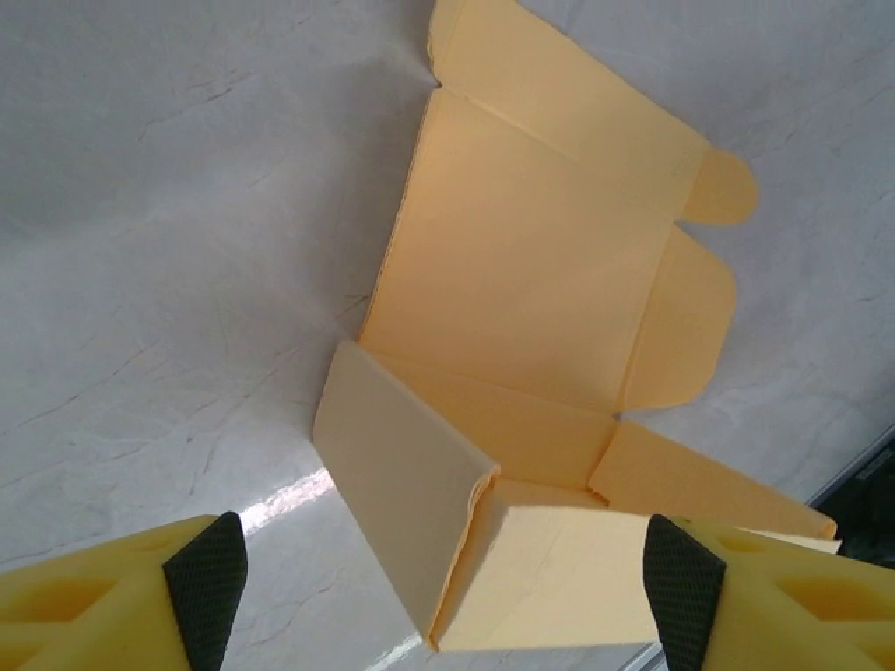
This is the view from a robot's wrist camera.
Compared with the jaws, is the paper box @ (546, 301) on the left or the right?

Right.

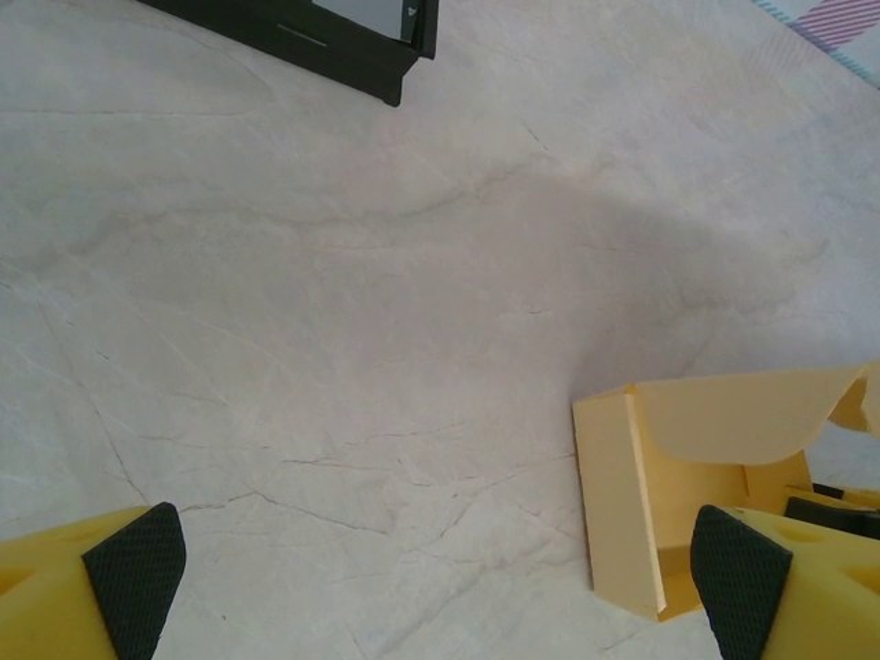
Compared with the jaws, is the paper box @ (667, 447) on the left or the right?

Right.

